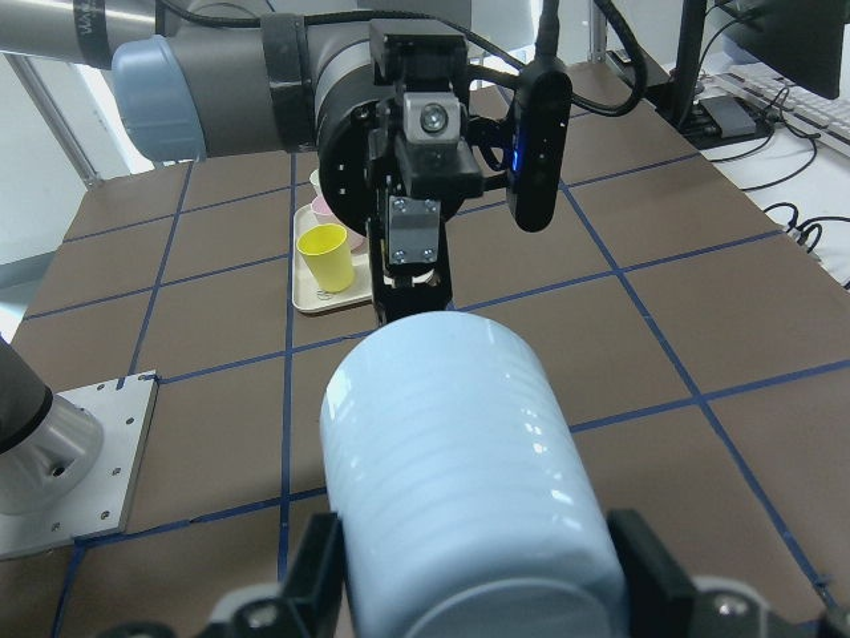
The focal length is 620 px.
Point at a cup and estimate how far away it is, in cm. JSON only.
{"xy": [323, 246], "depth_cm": 93.7}
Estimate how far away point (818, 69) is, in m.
0.925
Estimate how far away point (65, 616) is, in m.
0.643
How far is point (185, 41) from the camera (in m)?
0.351
